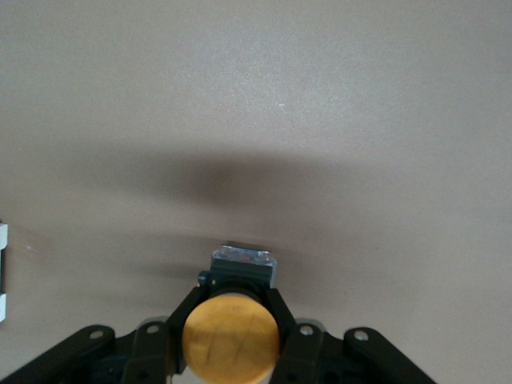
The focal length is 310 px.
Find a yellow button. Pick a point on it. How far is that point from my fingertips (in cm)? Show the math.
Where the fingertips would meet: at (237, 306), depth ~ 16.4 cm
Yellow button: at (230, 342), depth ~ 11.8 cm
Forward = object depth - fingertip depth = 11.8 - 16.4 = -4.6 cm
Right of the fingertips ~ 0.0 cm
Down from the fingertips ~ -0.3 cm
Total distance = sqrt(forward**2 + right**2 + down**2) = sqrt((-4.6)**2 + 0.0**2 + (-0.3)**2) = 4.6 cm
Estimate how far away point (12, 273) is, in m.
0.212
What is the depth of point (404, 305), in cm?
21.3
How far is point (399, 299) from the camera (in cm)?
21.2
